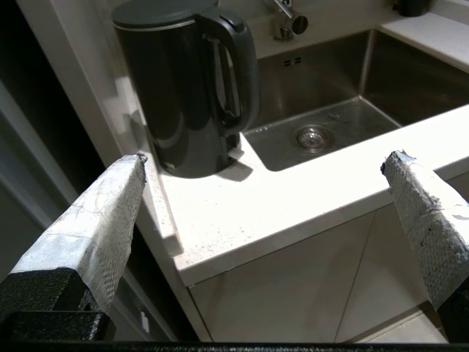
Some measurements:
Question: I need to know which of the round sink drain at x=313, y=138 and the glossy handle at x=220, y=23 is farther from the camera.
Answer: The round sink drain is the farther one.

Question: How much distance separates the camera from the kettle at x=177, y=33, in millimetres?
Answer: Around 343 millimetres.

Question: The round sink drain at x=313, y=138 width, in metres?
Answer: It's about 0.108 metres across.

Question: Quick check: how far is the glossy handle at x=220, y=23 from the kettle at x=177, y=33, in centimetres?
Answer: Just about 5.1 centimetres.

